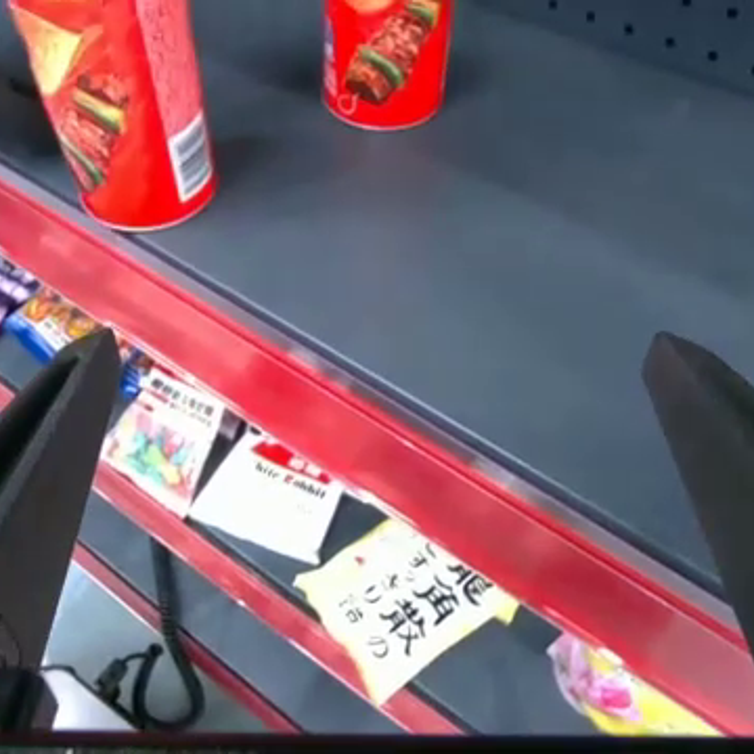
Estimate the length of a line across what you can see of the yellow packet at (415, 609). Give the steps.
Actual size ≈ 12.0 cm
Edges: (367, 534), (443, 652)
Size in the image = √((443 - 367)² + (652 - 534)²) = 140 px
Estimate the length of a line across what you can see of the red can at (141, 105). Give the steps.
Actual size ≈ 5.8 cm
Edges: (51, 120), (200, 96)
Size in the image = √((200 - 51)² + (120 - 96)²) = 151 px
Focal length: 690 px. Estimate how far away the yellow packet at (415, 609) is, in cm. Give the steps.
Depth = focal length × actual size / size in the image = 690 × 12.0 / 140 = 59.1 cm
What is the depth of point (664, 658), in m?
0.227
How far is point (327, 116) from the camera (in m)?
0.366
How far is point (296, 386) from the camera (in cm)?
26.9
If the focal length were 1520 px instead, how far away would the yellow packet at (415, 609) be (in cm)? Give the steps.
Depth = focal length × actual size / size in the image = 1520 × 12.0 / 140 = 130.3 cm
